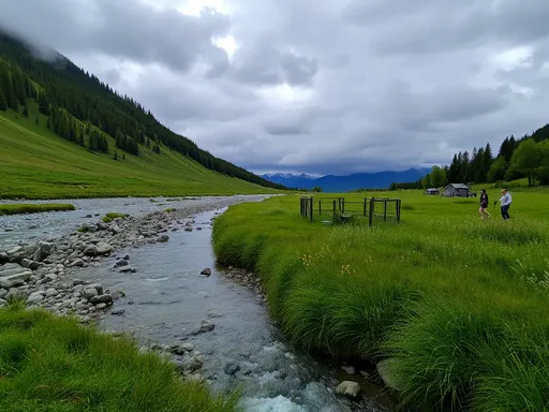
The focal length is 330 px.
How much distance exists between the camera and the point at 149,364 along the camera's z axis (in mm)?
5547

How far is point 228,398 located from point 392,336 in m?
3.80

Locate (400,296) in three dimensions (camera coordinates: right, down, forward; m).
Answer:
(3.08, 2.25, 8.37)

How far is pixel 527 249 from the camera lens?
12.3 m

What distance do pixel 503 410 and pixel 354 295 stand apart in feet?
13.2

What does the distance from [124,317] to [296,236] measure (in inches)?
362

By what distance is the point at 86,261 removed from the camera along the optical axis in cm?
1763

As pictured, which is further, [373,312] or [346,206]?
[346,206]

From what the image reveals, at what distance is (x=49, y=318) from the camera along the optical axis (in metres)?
6.88

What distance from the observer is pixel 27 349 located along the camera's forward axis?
5152 mm

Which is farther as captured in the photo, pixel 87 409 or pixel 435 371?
pixel 435 371

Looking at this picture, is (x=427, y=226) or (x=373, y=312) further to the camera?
(x=427, y=226)

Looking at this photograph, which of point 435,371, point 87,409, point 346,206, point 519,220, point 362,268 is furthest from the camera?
point 346,206

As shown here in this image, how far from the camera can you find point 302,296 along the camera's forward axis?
9.26 metres

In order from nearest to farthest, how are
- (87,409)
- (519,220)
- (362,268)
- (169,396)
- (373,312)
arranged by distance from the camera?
1. (87,409)
2. (169,396)
3. (373,312)
4. (362,268)
5. (519,220)

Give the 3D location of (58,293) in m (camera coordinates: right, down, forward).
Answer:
(-8.33, 3.37, 11.98)

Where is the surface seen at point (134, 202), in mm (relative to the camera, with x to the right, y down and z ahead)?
(-31984, -793, 72220)

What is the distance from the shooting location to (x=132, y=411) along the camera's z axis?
415 cm

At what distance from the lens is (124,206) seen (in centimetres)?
5960

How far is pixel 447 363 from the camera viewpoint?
5.78 meters

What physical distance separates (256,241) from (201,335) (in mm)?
8561

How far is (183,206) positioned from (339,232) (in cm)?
5442

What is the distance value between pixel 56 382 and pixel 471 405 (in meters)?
6.18
